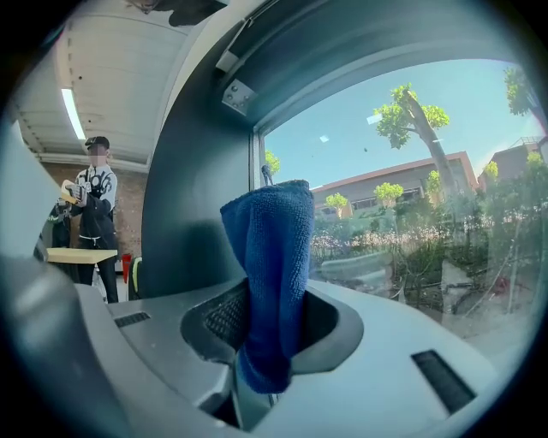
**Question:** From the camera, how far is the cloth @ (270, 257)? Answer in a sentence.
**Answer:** Looking through the camera, the cloth @ (270, 257) is about 7.5 centimetres away.

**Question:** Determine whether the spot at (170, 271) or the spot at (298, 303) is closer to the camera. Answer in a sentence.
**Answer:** Comparing how far the spot at (170, 271) and the spot at (298, 303) are from the camera, the nearer is the spot at (298, 303).

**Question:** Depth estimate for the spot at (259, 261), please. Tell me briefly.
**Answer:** The depth of the spot at (259, 261) is 7.6 centimetres.

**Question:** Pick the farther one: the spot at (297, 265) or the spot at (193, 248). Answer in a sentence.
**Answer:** Comparing how far the spot at (297, 265) and the spot at (193, 248) are from the camera, the farther is the spot at (193, 248).

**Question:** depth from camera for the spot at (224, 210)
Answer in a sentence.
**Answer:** In camera coordinates, the spot at (224, 210) has a depth of 9.7 centimetres.

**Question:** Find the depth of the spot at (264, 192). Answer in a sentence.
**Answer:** The distance from the camera to the spot at (264, 192) comes out to 7.9 centimetres.

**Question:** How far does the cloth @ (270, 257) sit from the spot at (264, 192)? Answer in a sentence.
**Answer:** A straight line from the spot at (264, 192) to the cloth @ (270, 257) would be 4.1 centimetres long.

